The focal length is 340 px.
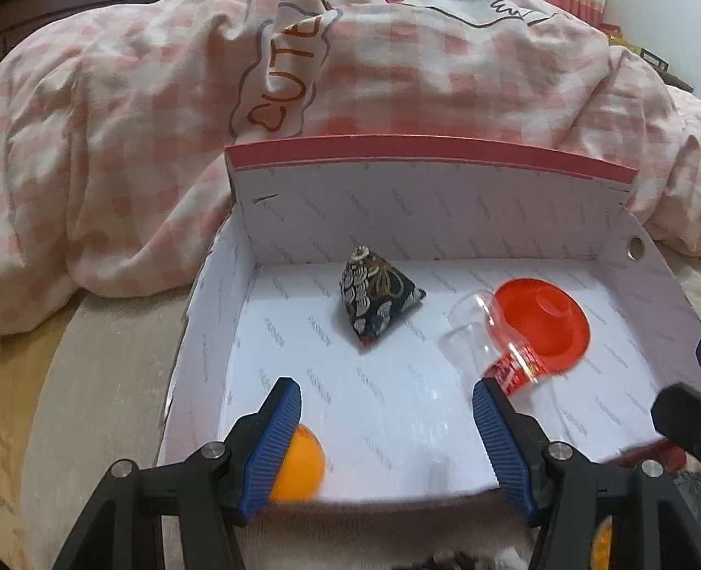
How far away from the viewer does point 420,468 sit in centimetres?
12.8

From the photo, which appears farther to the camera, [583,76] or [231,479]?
[583,76]

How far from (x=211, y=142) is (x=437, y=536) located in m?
0.284

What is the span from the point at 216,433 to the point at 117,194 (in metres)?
0.220

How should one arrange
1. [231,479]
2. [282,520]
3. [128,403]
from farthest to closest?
[128,403] → [282,520] → [231,479]

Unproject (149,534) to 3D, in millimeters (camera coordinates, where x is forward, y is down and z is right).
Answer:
(53, 58, -50)

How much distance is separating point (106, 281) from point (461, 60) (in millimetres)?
321

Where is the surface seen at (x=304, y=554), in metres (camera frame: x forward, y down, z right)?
(0.102, 0.106, -0.022)

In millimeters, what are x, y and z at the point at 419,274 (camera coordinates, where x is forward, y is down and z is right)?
(213, -7, 44)

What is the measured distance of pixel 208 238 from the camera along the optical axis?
0.240m

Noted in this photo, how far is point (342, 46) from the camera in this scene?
210 mm

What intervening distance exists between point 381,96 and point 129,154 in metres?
0.200

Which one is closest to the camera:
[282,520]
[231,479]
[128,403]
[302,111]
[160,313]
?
[231,479]

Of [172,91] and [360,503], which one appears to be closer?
[360,503]

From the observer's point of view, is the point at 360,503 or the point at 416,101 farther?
the point at 416,101

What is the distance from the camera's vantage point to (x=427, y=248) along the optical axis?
0.712 ft

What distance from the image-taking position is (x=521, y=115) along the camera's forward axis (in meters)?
0.216

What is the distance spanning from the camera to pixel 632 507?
1.69 inches

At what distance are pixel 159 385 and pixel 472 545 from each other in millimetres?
168

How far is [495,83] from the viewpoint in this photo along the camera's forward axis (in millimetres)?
219

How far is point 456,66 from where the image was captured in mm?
213

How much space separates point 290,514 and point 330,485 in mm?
22

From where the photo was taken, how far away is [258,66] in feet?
0.739
